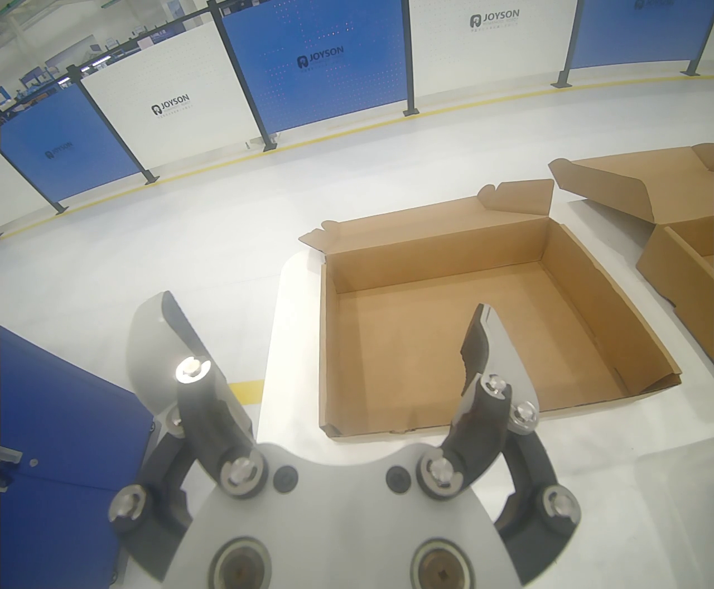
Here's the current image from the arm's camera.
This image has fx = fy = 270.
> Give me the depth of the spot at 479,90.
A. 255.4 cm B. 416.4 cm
A. 255.4 cm
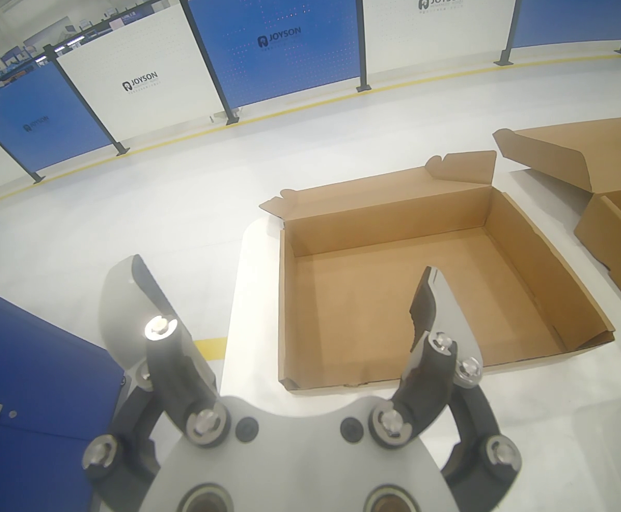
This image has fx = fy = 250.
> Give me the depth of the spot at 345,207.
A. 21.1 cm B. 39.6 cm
B. 39.6 cm
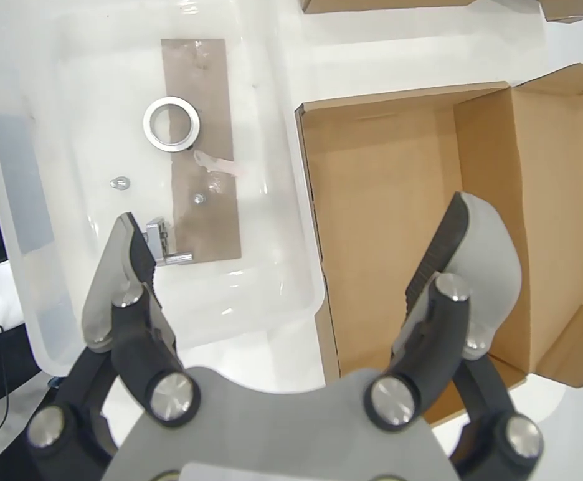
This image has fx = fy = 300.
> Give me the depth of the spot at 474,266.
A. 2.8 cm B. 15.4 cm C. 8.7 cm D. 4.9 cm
C. 8.7 cm
